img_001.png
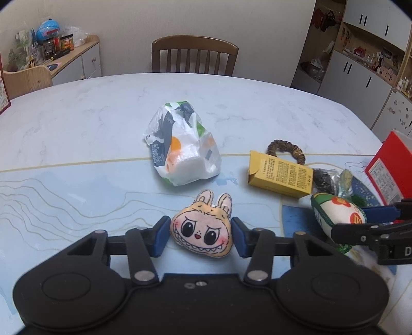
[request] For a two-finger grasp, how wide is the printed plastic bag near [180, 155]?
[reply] Roughly 7.1 cm.
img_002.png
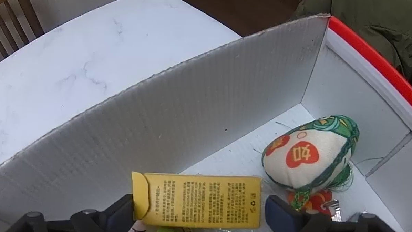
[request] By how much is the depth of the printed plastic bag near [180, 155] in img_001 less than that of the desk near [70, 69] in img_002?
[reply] 11.8 cm.
